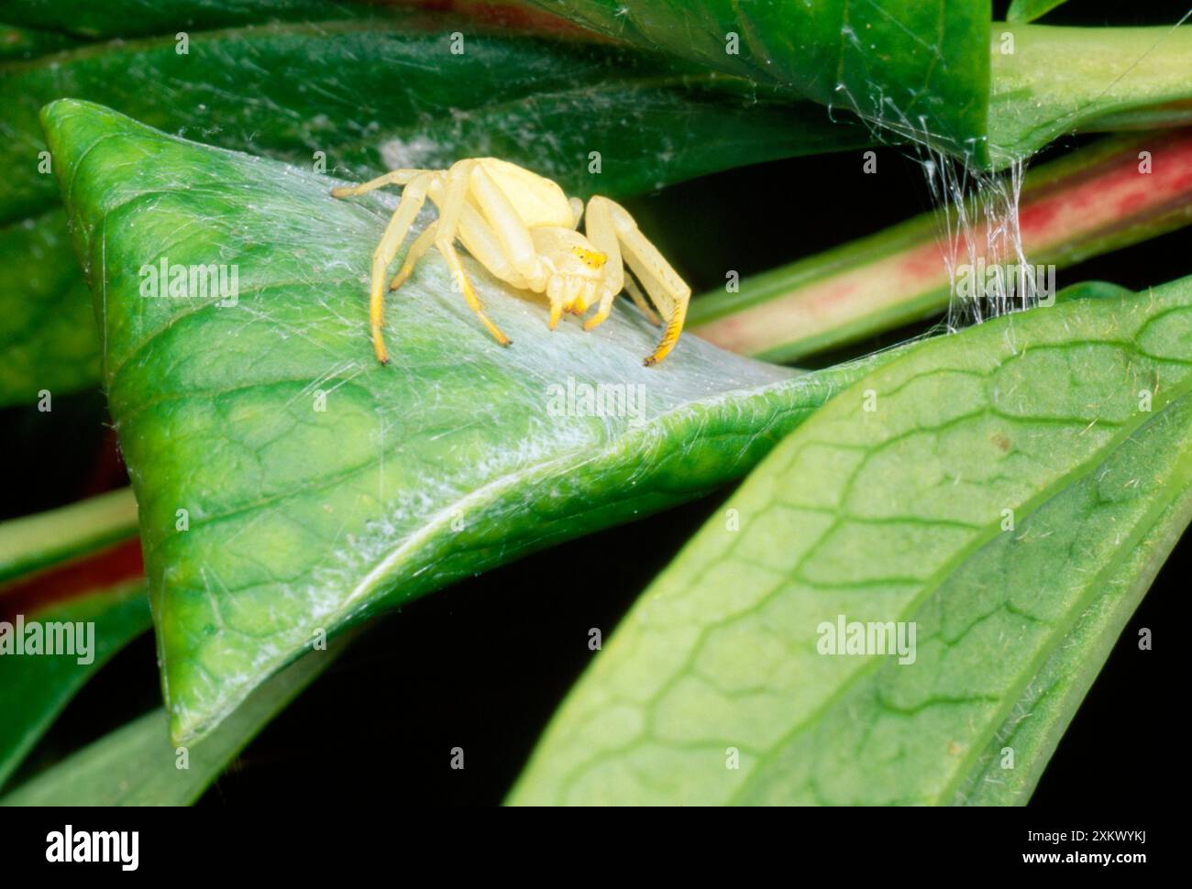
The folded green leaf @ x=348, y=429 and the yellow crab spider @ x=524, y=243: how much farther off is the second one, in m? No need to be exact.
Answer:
0.02 m
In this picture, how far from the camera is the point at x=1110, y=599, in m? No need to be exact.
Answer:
0.08 m
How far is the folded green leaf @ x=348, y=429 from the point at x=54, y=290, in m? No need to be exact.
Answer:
0.03 m
